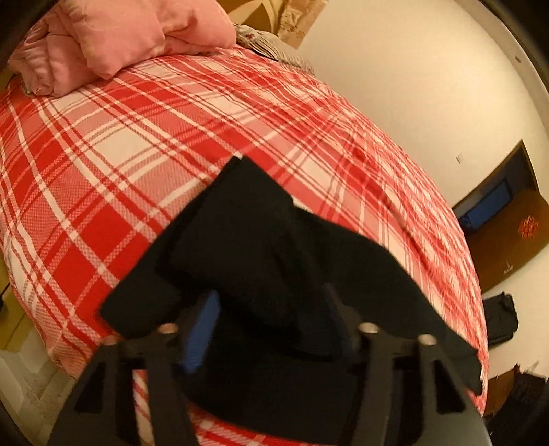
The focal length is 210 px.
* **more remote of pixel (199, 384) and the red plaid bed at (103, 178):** red plaid bed at (103, 178)
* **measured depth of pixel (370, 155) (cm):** 47.0
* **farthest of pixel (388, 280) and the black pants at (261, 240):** pixel (388, 280)
